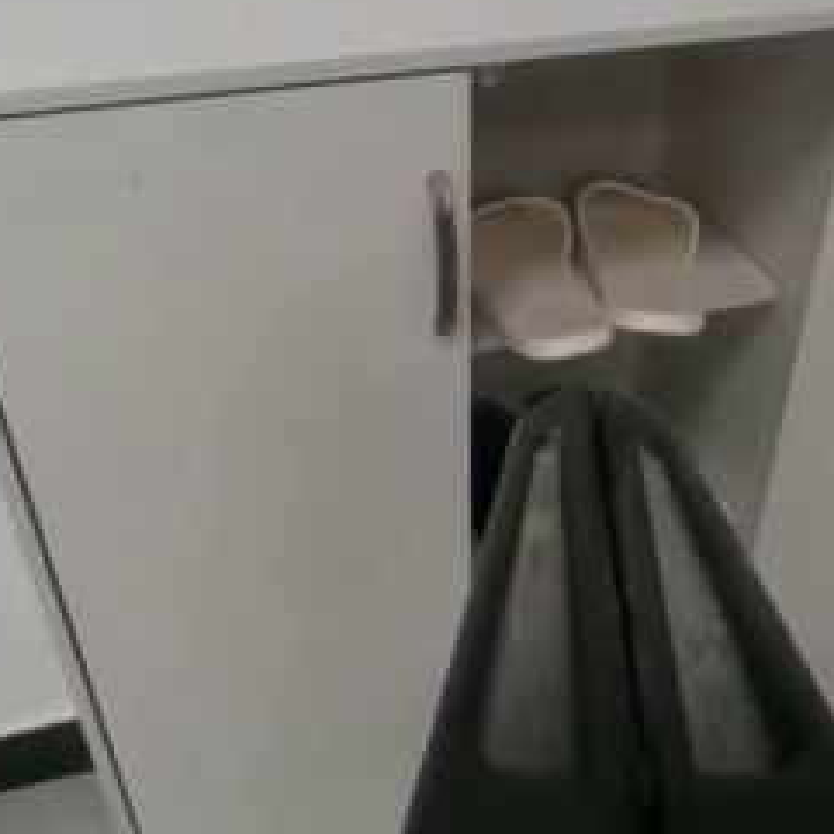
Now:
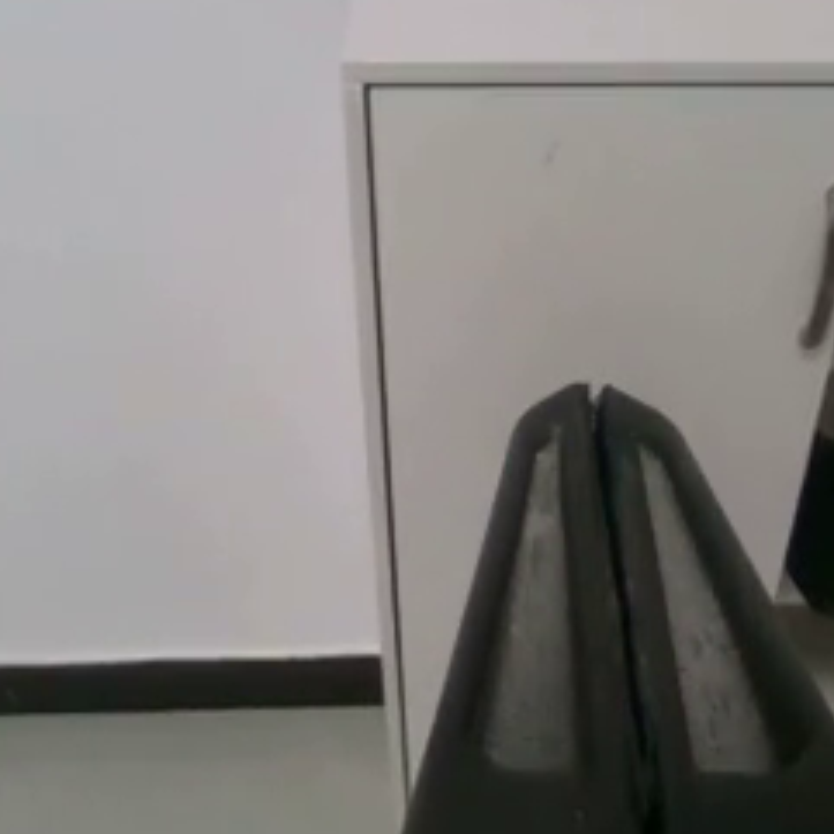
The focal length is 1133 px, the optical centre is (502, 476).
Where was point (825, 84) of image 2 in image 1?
[399, 75]
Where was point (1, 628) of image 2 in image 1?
out of view
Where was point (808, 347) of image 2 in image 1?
[443, 335]
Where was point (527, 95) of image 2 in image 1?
[91, 118]
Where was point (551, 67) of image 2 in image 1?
[110, 87]
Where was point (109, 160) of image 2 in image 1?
out of view
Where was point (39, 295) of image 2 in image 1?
out of view
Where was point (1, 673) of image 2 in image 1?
out of view
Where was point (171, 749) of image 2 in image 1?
out of view
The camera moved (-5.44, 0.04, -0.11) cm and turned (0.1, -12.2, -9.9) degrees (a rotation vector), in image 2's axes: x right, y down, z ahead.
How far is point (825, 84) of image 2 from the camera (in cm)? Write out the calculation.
Match in image 1: (399, 75)
Lens distortion: small
Corrected for the turn = (399, 75) rotated by (-0.1, 12.2, 9.9) degrees = (711, 82)
Disparity in x = 711 - 825 = -114 px
Pixels from centre = 711 - 502 = 209 px
Depth = (focal length * move right - pixels from centre * move ahead) / disparity = (1133 * (-5.44) - 209 * (-0.11)) / (-114) = (-6163.52 - (-22.99)) / (-114) = -6140.53 / (-114) = 53.9 cm
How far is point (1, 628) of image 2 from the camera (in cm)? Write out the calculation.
Match in image 1: out of view, so can't triangulate
Depth ~ 113.9 cm
